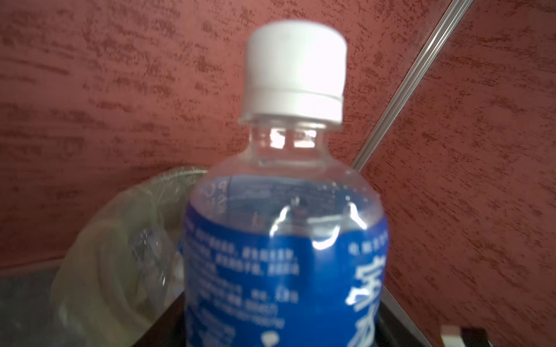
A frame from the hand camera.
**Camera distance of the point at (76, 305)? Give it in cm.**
15.9 cm

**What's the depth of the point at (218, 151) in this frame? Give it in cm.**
45.4 cm

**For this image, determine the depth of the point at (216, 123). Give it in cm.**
41.1 cm

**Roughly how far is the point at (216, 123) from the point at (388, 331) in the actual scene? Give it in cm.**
40.8 cm

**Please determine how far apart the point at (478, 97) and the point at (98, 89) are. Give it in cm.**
84.6 cm

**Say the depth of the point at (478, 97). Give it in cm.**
52.3 cm

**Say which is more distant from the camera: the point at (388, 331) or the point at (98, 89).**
The point at (98, 89)

